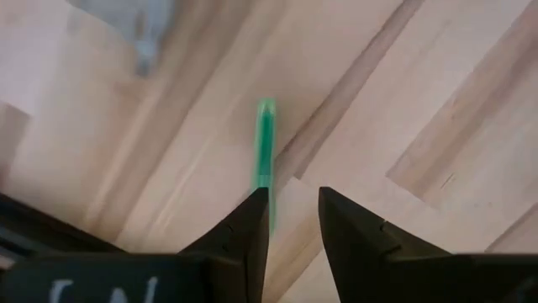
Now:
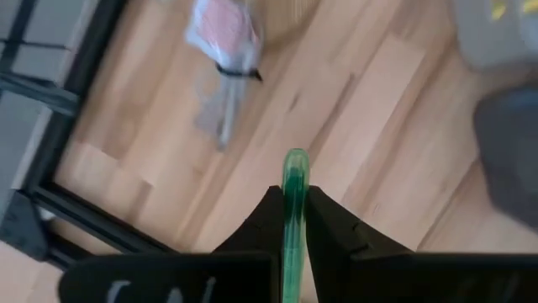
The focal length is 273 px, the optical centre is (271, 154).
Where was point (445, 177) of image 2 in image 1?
out of view
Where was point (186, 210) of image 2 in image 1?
[105, 167]
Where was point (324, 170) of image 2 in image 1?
[373, 111]
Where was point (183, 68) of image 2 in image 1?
out of view
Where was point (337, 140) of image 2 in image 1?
[410, 54]
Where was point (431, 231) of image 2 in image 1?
[518, 223]
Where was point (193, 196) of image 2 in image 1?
[119, 141]
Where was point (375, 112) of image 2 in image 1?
[496, 3]
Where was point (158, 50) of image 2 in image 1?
out of view
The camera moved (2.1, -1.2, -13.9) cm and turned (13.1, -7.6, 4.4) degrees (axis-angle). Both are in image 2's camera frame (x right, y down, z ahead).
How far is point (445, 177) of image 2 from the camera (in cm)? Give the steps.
In image 1: out of view, so can't triangulate
Depth ~ 27.1 cm
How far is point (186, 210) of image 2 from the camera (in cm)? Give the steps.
In image 1: (105, 167)
Lens distortion: small
Corrected for the turn = (105, 167) rotated by (-13.1, 7.6, -4.4) degrees = (149, 240)
Parallax in x = 149 - 186 = -37 px
Pixels from centre = 149 - 271 = -122 px
Depth = (focal length * move right - pixels from centre * move ahead) / parallax = (273 * 2.1 - (-122) * (-13.9)) / (-37) = (573.3 - 1695.8) / (-37) = -1122.5 / (-37) = 30.3 cm
